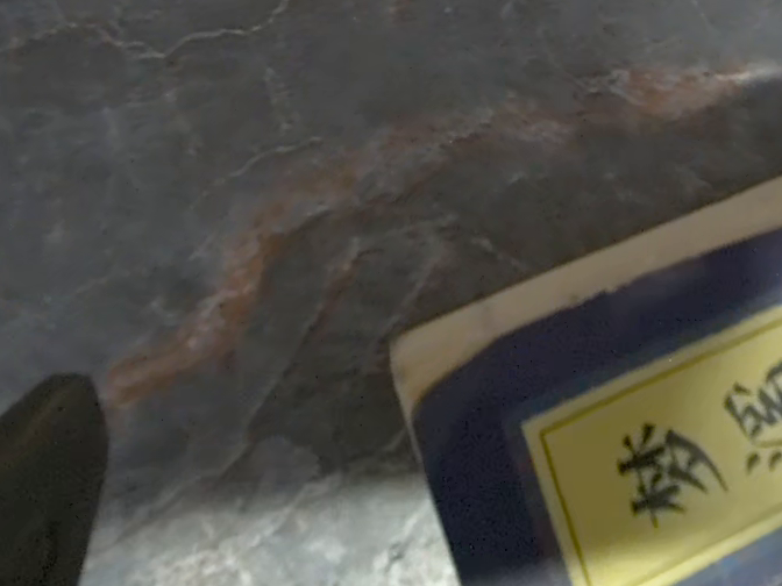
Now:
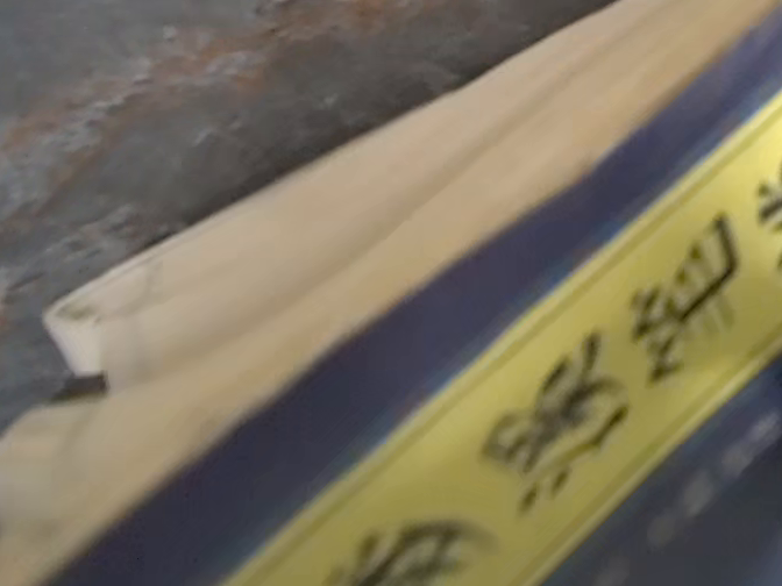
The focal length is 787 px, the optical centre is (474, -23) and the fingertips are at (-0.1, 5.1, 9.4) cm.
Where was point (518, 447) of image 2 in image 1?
[747, 415]
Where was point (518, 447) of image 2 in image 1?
[747, 415]
